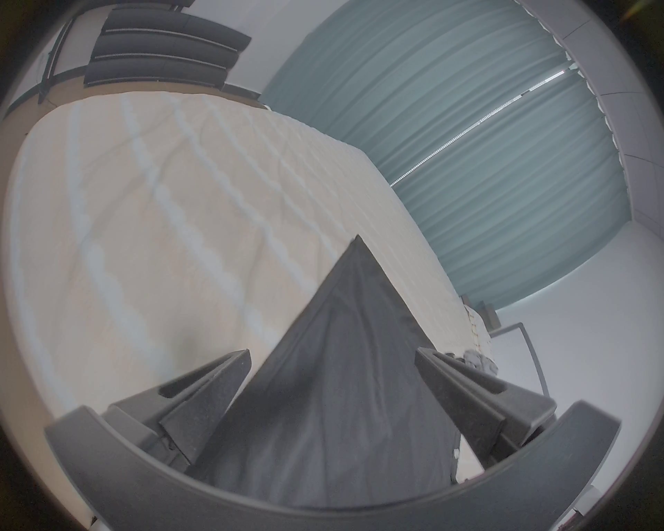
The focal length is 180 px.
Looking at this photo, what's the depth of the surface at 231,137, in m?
roughly 0.222 meters

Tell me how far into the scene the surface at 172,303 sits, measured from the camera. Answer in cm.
roughly 10.2 centimeters

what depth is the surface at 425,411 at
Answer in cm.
roughly 24.8 centimeters

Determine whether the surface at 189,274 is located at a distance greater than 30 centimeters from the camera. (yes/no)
no

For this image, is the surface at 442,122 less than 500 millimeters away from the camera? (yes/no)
no

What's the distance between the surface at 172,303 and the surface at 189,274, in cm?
roughly 2.7 centimeters

